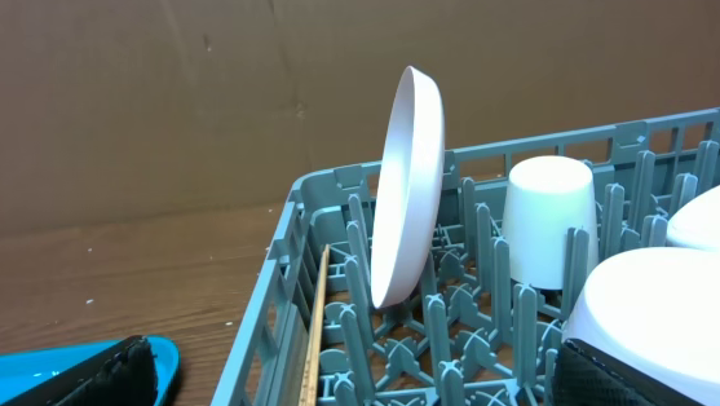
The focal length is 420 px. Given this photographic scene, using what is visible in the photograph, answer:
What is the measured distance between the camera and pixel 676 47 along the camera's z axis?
52.9 cm

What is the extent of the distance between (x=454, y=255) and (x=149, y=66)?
49.3cm

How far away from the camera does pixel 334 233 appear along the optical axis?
46.0 centimetres

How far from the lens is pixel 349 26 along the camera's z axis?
543 millimetres

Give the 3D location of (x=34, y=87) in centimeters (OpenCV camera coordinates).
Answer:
(-48.2, -17.1, 60.7)

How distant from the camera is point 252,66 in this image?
573mm

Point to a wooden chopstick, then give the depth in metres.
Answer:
(312, 351), 0.317 metres

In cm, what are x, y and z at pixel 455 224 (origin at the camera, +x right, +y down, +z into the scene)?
(10.4, 2.3, 45.8)

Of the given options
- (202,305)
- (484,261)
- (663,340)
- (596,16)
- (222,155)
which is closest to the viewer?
(663,340)

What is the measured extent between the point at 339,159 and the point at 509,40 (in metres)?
0.278

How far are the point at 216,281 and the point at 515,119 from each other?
443 millimetres

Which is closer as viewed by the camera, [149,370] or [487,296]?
[149,370]

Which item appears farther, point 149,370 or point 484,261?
point 484,261

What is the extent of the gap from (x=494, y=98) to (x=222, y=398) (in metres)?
0.510

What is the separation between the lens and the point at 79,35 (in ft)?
1.865

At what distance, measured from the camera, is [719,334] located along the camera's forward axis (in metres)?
0.189

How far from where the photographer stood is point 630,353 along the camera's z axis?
196 mm

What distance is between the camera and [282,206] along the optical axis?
643mm
